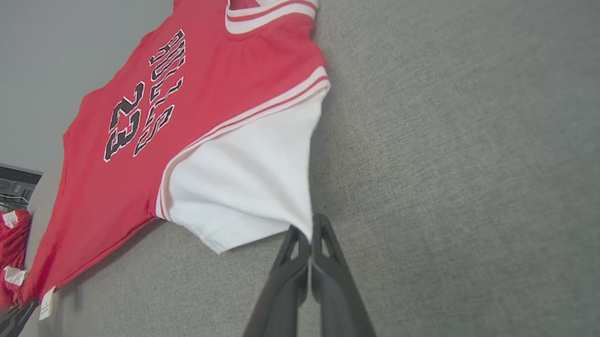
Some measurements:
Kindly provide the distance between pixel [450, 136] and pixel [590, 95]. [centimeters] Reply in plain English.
Somewhere around 5.7 cm.
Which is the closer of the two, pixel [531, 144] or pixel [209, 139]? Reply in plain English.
The closer one is pixel [531, 144].
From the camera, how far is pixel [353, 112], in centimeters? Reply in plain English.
It's about 17.6 cm away.
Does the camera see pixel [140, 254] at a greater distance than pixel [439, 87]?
yes
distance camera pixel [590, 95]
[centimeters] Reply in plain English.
Pixel [590, 95] sits about 11.3 cm away.
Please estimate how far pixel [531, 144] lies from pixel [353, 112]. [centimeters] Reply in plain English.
I get 9.3 cm.
